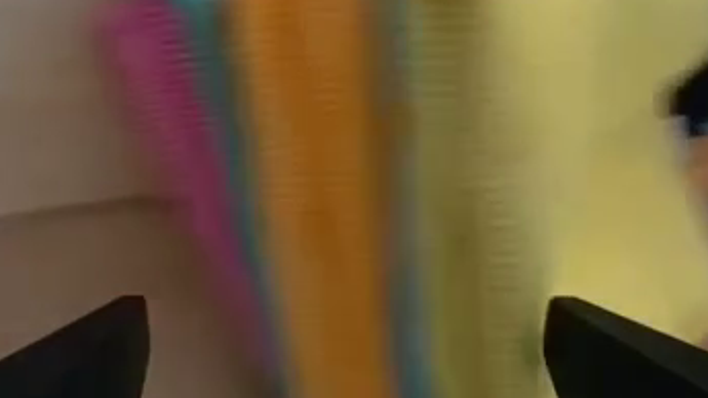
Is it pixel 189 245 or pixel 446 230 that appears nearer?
pixel 446 230

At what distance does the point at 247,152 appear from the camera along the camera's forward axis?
0.137 metres

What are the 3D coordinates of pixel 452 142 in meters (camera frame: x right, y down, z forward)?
(0.017, -0.010, 0.121)

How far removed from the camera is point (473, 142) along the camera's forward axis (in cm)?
12.0

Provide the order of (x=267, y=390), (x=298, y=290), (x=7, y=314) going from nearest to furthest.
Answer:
(x=7, y=314) < (x=298, y=290) < (x=267, y=390)

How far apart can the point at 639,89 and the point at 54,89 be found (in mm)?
146

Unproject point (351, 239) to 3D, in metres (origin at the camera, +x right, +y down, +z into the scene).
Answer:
(-0.001, 0.008, 0.136)

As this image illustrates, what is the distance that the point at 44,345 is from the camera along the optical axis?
7.8 cm

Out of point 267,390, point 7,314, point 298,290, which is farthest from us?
point 267,390

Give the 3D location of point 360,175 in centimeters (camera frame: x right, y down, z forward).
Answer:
(0.1, -0.5, 13.2)

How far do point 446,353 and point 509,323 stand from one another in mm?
14

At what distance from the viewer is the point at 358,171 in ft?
0.434

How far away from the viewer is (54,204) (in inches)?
5.06

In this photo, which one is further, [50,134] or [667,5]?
[667,5]

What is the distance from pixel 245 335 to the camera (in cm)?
17.0

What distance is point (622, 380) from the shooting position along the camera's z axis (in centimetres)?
8.9

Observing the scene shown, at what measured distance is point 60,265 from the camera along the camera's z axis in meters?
0.129

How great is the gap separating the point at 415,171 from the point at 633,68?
82 mm

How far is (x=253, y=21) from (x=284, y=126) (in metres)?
0.021

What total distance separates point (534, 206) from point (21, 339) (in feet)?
0.329

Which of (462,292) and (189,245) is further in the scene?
(189,245)

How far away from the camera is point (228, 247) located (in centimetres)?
15.4

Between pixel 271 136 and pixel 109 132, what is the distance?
3.7 cm
